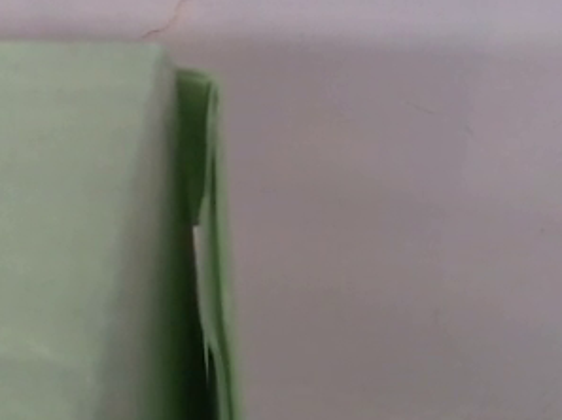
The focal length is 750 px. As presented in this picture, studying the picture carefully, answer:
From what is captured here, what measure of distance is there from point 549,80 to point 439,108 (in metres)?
0.03

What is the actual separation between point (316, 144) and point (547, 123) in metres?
0.07

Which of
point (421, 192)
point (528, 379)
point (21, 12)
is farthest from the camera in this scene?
point (21, 12)

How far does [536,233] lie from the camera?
0.703 ft

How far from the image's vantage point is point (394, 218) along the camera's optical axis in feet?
0.72

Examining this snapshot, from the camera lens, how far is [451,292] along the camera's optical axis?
208mm

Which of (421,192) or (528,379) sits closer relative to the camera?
(528,379)

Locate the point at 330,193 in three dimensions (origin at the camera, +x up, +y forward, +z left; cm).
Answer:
(0.5, 22.6, -1.4)

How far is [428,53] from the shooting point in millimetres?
247

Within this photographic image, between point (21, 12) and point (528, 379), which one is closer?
point (528, 379)

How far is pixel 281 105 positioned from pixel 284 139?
0.01 m

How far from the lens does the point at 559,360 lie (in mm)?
198

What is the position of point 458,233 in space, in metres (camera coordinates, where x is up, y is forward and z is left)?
(-0.007, 0.216, -0.050)

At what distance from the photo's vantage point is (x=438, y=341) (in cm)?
20.2

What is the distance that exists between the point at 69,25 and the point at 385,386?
0.17 meters

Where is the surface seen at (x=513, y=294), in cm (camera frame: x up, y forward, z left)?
(-2.3, 20.7, -6.2)

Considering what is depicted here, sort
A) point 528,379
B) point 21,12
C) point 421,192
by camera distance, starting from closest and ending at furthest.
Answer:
point 528,379, point 421,192, point 21,12

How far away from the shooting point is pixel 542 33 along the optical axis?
246mm

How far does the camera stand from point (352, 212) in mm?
223

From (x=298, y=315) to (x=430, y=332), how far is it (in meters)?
0.04

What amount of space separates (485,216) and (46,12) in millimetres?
173

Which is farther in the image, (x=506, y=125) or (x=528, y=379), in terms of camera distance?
(x=506, y=125)

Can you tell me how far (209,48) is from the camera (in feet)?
0.84
